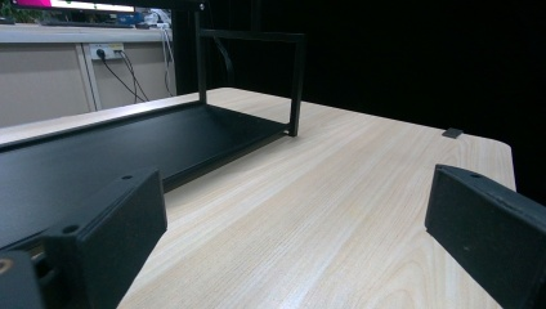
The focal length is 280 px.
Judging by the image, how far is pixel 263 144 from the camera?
15.09 inches

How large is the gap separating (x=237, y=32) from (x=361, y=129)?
250 mm

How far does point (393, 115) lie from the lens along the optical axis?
3.520 ft

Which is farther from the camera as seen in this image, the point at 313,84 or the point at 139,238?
the point at 313,84

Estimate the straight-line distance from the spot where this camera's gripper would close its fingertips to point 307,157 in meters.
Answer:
0.249

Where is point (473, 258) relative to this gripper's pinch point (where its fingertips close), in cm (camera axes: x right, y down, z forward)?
(4.6, 2.1, -3.7)

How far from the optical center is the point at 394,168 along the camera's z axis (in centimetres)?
34.0

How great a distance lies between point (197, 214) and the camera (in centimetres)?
24.4

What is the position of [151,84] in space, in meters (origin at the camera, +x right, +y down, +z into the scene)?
(-0.715, -0.418, 1.642)

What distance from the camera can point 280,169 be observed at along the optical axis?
0.328 meters

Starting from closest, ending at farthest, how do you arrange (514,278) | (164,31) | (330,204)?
(514,278) < (330,204) < (164,31)

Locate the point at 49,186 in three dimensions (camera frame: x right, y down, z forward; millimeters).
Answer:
(-208, 29, 258)

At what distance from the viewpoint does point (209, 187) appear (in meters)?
0.285

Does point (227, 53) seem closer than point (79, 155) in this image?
No

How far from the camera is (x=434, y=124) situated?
1.004 metres

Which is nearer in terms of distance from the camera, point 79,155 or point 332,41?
point 79,155

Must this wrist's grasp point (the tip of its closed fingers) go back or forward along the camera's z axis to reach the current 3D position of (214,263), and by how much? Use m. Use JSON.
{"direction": "forward", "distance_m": 0.080}

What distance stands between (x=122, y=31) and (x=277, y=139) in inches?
59.59

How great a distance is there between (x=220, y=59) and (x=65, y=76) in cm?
74.3

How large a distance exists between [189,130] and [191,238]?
0.713ft

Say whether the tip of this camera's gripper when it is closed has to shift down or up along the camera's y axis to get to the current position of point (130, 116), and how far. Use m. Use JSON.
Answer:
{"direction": "up", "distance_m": 0.066}

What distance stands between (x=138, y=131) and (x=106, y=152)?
69mm

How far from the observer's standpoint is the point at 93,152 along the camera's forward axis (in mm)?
323

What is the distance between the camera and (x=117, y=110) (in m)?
0.510

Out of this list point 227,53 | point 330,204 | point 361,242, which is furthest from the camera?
point 227,53

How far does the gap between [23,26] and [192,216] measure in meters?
1.740

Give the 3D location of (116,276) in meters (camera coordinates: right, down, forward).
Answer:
(-0.039, 0.030, 0.069)
